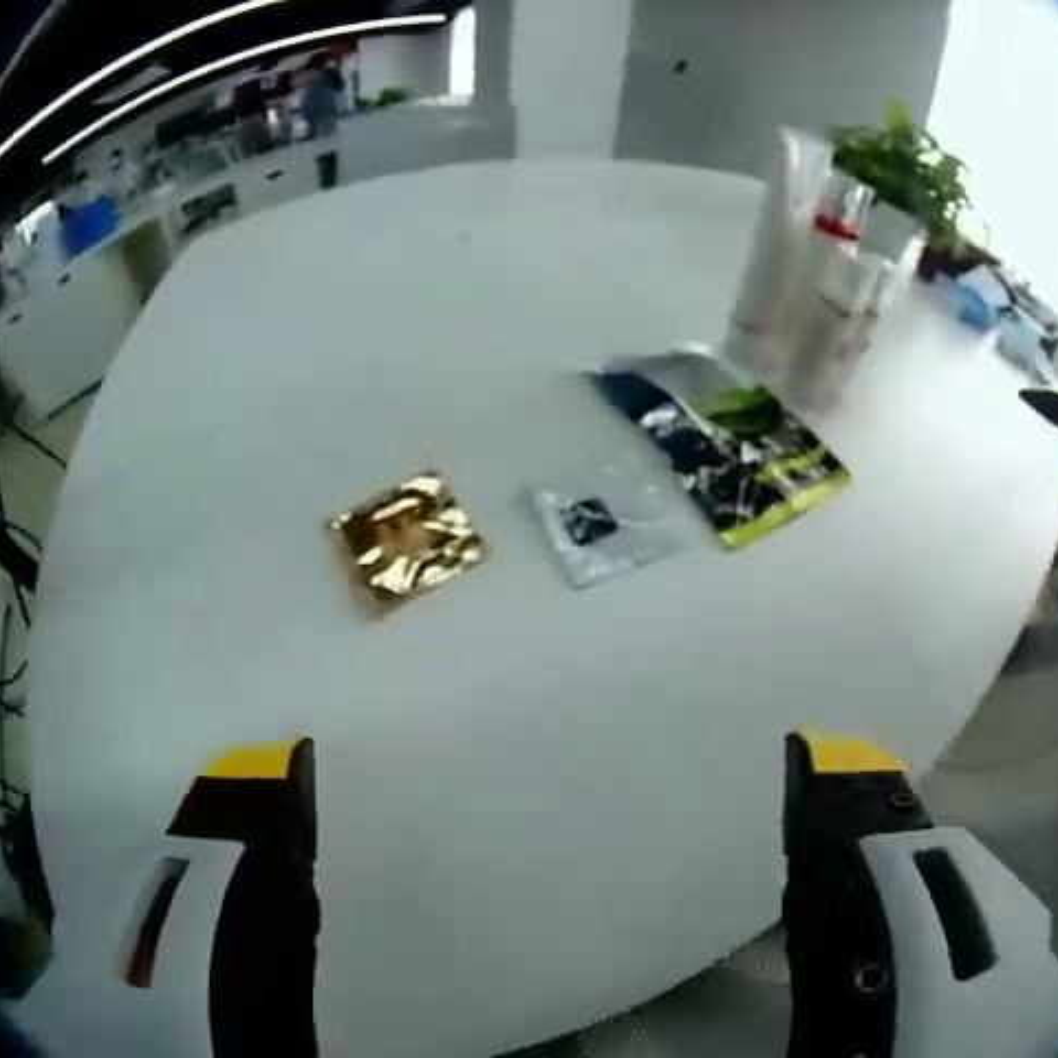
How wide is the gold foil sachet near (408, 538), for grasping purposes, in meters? 0.060
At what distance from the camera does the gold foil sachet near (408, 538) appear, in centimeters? 21.7
